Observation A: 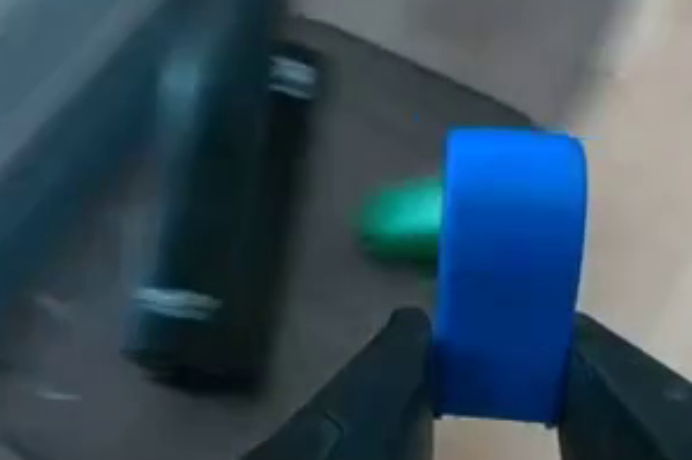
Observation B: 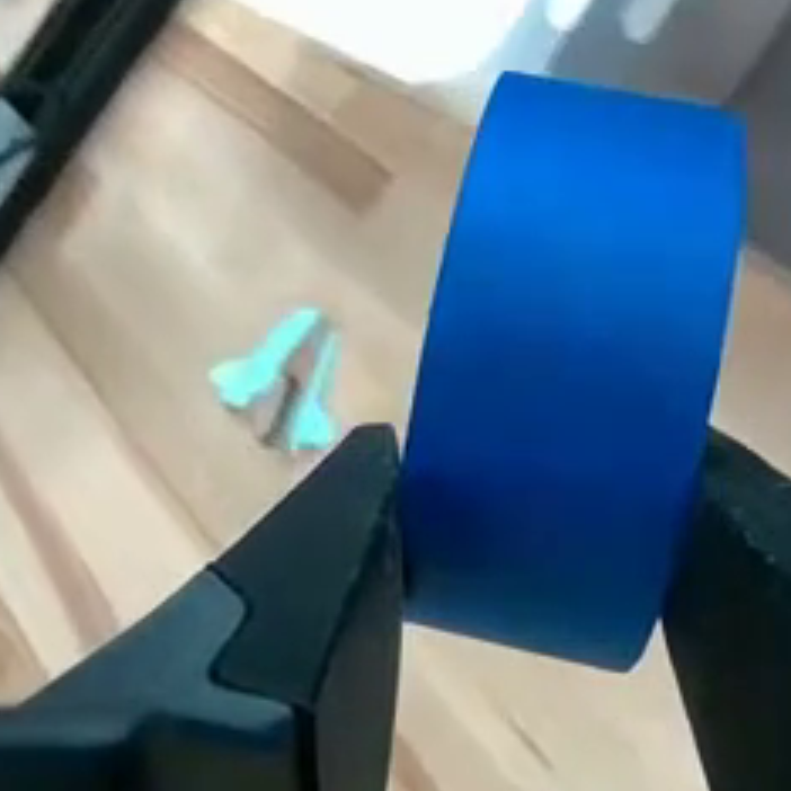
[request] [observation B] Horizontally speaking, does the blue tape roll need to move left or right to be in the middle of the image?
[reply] left
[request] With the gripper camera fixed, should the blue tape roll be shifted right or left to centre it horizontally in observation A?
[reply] left
